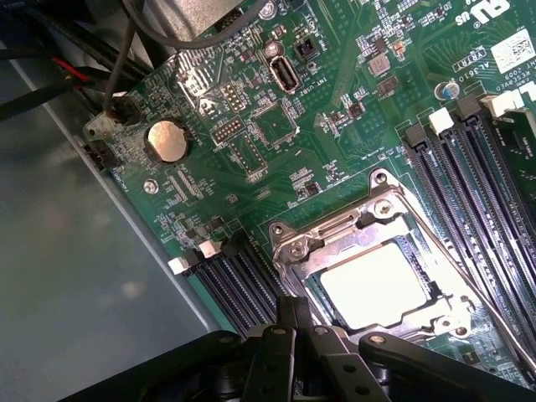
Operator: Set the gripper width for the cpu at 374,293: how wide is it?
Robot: about 42 millimeters
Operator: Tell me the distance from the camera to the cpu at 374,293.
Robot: about 164 millimeters
